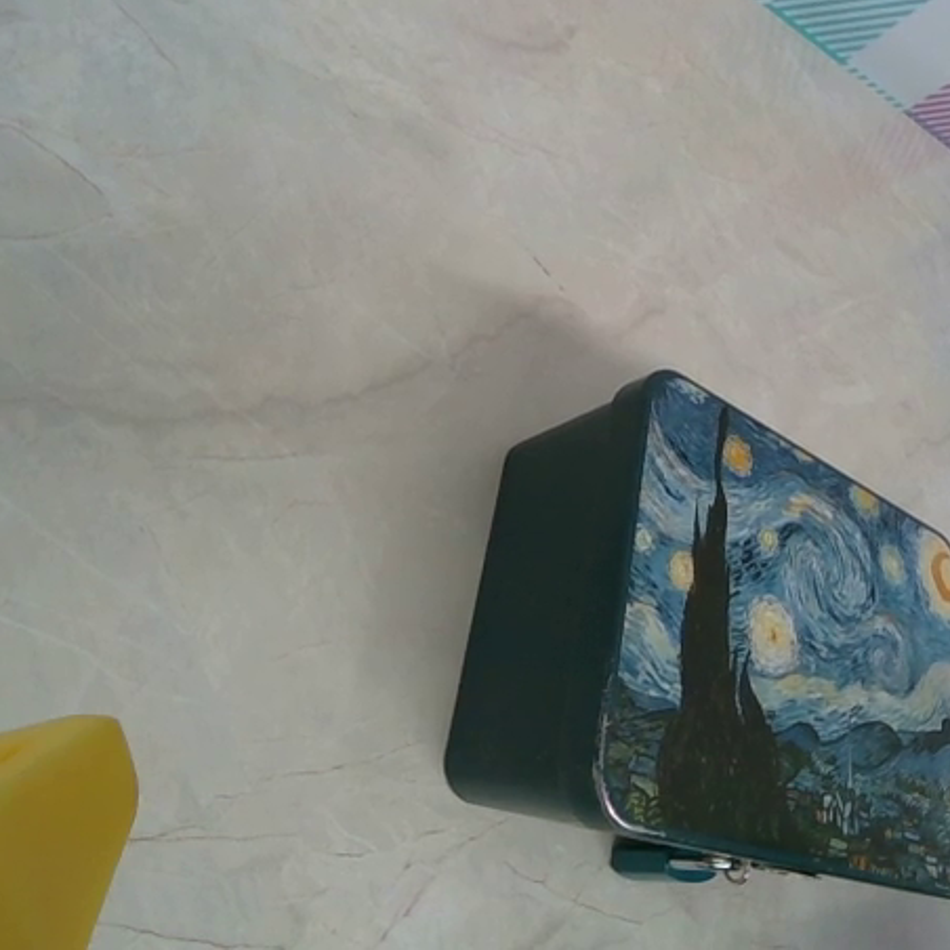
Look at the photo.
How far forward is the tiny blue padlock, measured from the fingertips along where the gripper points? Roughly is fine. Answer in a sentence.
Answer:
The approach-axis offset between the TCP and the tiny blue padlock is 11 centimetres.
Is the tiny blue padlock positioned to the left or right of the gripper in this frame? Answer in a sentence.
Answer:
Compared with the jaws, the tiny blue padlock is off to the right.
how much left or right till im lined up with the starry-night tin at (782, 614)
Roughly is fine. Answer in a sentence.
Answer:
Lining my fingers up with the starry-night tin takes a sideways move of 7 centimetres right.
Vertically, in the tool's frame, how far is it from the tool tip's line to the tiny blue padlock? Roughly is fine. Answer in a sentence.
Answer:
The up/down offset of the tiny blue padlock from the tool axis, in the gripper's frame, is 16 centimetres down.
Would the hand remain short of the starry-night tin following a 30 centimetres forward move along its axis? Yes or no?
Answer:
No.
